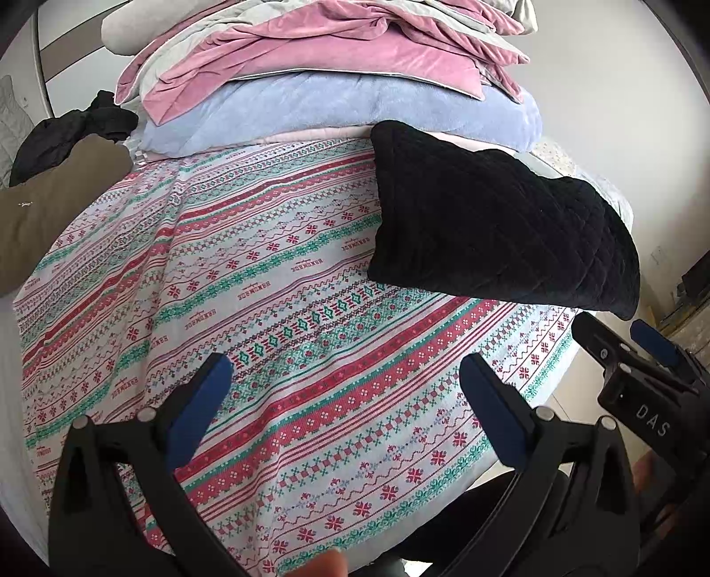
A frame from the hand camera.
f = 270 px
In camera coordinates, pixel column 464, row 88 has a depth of 0.415 metres.
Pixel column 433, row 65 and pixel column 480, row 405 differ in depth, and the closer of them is pixel column 480, row 405.
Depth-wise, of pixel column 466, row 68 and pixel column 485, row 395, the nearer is pixel column 485, row 395.
